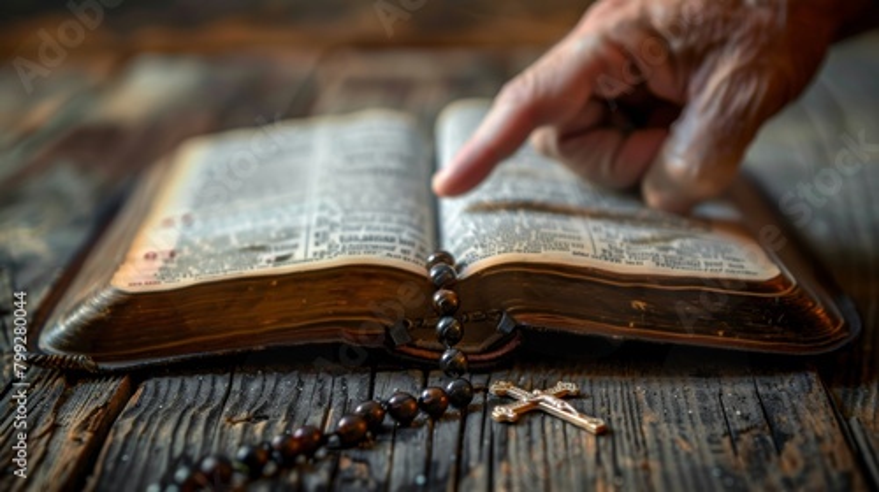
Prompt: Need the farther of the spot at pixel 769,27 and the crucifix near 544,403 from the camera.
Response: The spot at pixel 769,27 sits farther back.

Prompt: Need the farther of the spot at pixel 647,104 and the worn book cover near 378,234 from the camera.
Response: The spot at pixel 647,104 sits farther back.

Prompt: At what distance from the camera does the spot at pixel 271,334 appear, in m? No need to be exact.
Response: That's 0.52 m.

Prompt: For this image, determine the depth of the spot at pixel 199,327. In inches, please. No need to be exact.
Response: The depth is 21 in.

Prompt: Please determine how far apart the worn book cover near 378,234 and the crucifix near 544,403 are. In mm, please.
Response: It's about 102 mm.

